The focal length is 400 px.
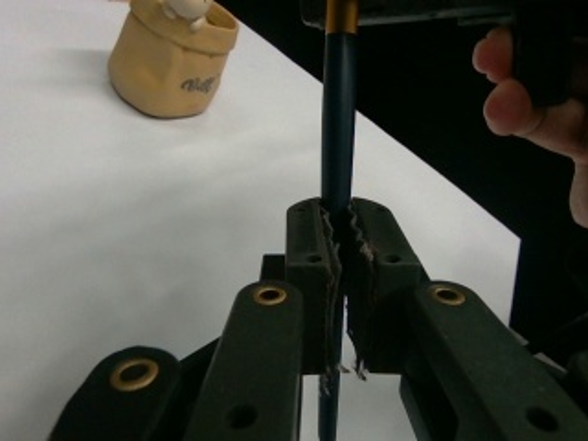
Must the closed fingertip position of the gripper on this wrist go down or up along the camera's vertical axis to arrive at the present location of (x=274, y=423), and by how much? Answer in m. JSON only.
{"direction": "down", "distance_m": 0.017}

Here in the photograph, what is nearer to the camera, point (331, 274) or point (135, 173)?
point (331, 274)

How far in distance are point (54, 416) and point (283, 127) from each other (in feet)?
1.014

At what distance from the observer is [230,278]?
0.748 ft

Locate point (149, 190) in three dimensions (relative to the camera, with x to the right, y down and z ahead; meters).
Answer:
(-0.090, -0.019, 0.249)

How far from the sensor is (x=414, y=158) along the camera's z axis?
20.03 inches

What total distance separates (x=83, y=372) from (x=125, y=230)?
0.266ft

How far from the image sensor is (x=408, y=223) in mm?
378

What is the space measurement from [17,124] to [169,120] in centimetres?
10.5

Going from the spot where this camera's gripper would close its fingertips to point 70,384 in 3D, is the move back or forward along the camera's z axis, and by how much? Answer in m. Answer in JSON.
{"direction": "forward", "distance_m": 0.040}

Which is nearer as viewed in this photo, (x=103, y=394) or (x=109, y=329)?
(x=103, y=394)

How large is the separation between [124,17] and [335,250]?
42.0cm

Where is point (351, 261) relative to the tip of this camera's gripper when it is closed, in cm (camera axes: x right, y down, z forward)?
(0.3, 0.2, -1.7)

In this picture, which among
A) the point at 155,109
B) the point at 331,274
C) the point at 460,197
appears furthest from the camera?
the point at 460,197

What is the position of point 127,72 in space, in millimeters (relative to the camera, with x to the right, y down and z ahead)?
(-120, -107, 288)

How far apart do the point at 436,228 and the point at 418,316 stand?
0.348 meters

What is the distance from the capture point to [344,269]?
0.105m

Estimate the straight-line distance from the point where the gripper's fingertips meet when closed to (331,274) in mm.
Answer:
31

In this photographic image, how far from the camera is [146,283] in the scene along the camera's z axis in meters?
0.200

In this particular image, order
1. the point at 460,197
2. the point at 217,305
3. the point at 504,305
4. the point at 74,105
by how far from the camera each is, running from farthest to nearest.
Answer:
the point at 460,197
the point at 504,305
the point at 74,105
the point at 217,305

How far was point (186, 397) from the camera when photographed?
0.061 metres

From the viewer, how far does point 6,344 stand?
15.3 cm

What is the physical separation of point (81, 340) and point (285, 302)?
13.4cm

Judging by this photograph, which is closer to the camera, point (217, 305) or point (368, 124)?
point (217, 305)

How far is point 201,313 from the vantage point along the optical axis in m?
0.203

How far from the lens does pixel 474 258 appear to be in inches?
15.44

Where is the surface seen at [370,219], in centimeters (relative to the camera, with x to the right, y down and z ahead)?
(1.9, 0.0, 9.8)
